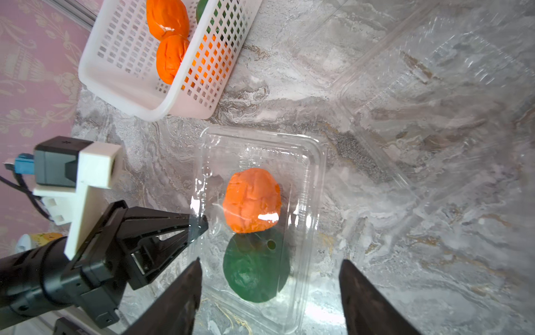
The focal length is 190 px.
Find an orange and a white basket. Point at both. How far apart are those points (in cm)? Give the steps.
Orange: at (251, 204), depth ≈ 18.6 cm
White basket: at (118, 73), depth ≈ 36.0 cm
Difference across the image ≈ 33.6 cm
Depth difference = 36.0 − 18.6 = 17.4 cm
Straight-line distance = √(difference across the image² + depth difference²) = √(33.6² + 17.4²) = 37.8 cm
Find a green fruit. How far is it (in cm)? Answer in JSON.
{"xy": [257, 256], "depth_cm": 18.8}
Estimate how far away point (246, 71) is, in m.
0.31
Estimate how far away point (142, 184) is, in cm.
36.9
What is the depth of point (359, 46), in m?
0.24
